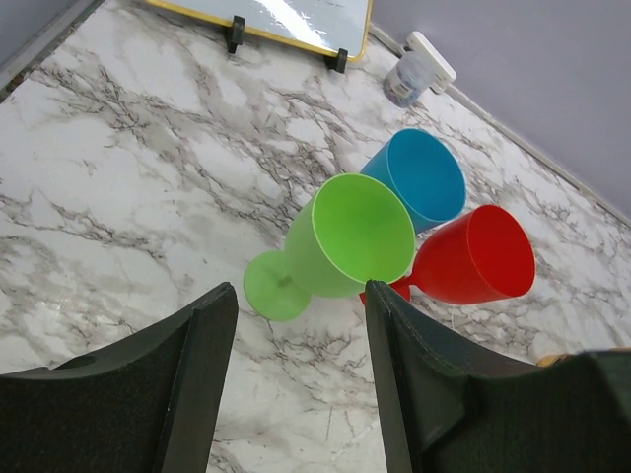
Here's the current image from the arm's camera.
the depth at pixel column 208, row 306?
roughly 11.3 cm

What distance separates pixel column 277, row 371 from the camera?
roughly 37.1 cm

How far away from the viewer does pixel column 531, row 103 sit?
roughly 69.3 cm

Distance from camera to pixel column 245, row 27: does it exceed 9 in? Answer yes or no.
yes

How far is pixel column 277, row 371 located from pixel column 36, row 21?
roughly 42.4 cm

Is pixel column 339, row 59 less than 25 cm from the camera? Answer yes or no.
no

